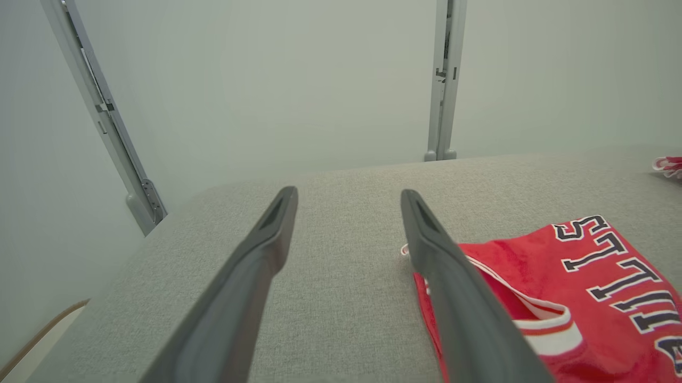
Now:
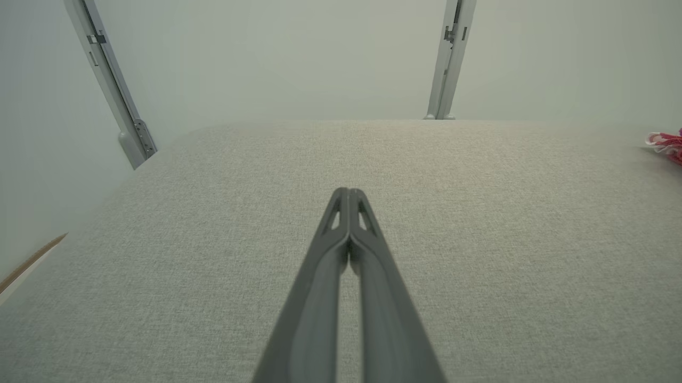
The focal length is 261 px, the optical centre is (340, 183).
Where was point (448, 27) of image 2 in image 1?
[439, 69]
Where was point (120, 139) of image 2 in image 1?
[128, 201]
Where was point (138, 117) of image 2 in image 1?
[146, 177]
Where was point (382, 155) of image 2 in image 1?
[390, 207]
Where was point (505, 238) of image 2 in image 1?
hidden
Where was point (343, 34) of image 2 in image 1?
[339, 84]
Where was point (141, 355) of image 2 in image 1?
out of view
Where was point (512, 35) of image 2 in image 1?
[500, 68]
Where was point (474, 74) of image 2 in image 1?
[469, 108]
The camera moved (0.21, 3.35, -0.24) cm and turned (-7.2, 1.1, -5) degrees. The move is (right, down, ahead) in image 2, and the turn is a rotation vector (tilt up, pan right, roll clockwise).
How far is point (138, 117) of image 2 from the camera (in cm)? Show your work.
In image 1: (146, 177)
Lens distortion: small
Corrected for the turn = (146, 177) rotated by (7.2, -1.1, 5) degrees = (138, 126)
Shift in y = 126 - 117 = 9 px, too small to triangulate
Depth: about 85.1 cm
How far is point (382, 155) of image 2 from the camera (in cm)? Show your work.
In image 1: (390, 207)
Lens distortion: small
Corrected for the turn = (390, 207) rotated by (7.2, -1.1, 5) degrees = (384, 178)
Shift in y = 178 - 155 = 23 px
Pixels from centre = 178 - 183 = -5 px
Depth = (focal length * move down - pixels from centre * move ahead) / shift = (261 * 3.35 - (-5) * (-0.24)) / 23 = (874.35 - 1.2) / 23 = 873.15 / 23 = 38.0 cm
